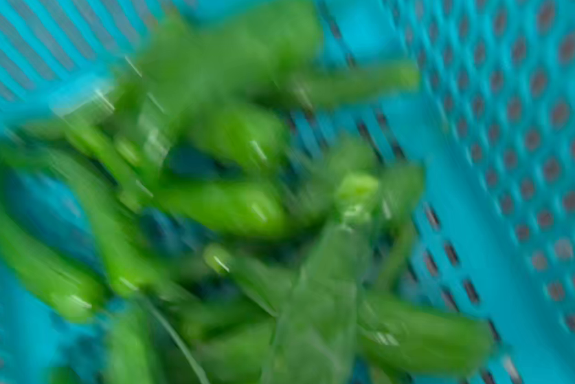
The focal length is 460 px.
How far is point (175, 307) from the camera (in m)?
0.180
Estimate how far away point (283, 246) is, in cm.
18.7
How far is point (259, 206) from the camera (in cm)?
17.2
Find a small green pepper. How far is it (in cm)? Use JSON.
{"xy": [242, 135], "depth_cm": 18.1}
